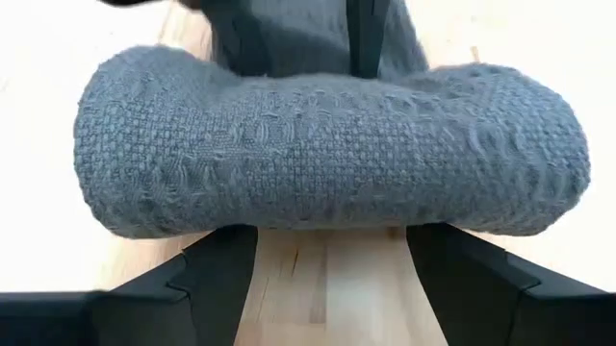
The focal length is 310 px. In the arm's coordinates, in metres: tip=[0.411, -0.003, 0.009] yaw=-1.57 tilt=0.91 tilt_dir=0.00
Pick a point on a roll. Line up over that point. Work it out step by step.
Roll: at (327, 144)
Where the gripper would land: (338, 227)
Offset right in the image ≈ -0.007 m
Offset up in the image ≈ -0.001 m
Image right, in the arm's axes = (cos(yaw), sin(yaw)) = (cos(-1.57), sin(-1.57)) = (0.001, -1.000)
Image up, in the arm's axes = (-sin(yaw), cos(yaw)) = (1.000, 0.001)
Move = offset right × image right + offset up × image up = -0.007 × (0.001, -1.000) + (-0.001) × (1.000, 0.001) = (-0.001, 0.007) m
Target = tip + move = (0.411, -0.003) + (-0.001, 0.007) = (0.410, 0.004) m
Distance to move = √((-0.001)² + 0.007²) = 0.007 m
Lined up to begin with (within 0.02 m)? 0.007 < 0.02, so yes
